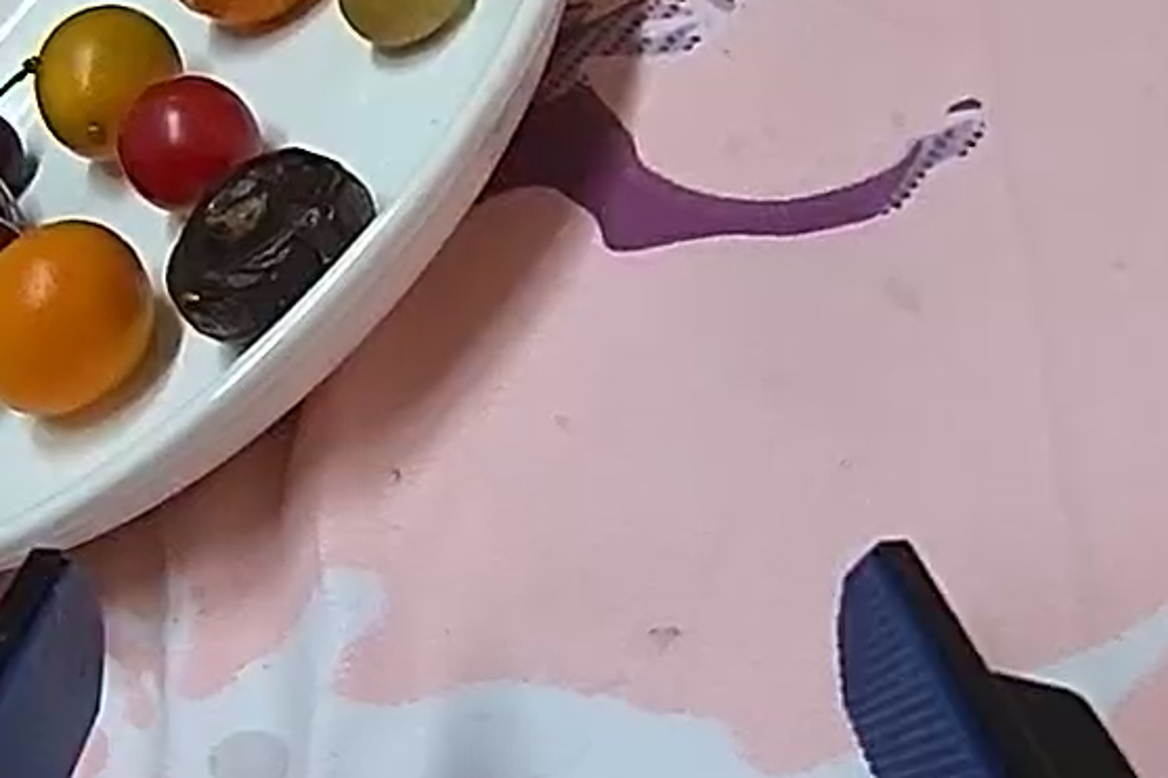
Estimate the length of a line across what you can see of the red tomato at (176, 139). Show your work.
Actual size ≈ 2.9 cm
Edges: (128, 180), (233, 93)
Size in the image = √((233 - 128)² + (180 - 93)²) = 136 px
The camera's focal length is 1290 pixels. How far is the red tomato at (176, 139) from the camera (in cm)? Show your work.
Depth = focal length · actual size / size in the image = 1290 · 2.9 / 136 = 27.5 cm
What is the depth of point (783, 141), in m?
0.217
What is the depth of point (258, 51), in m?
0.312
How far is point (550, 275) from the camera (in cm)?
22.5
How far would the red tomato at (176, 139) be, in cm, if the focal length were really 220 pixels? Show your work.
Depth = focal length · actual size / size in the image = 220 · 2.9 / 136 = 4.7 cm
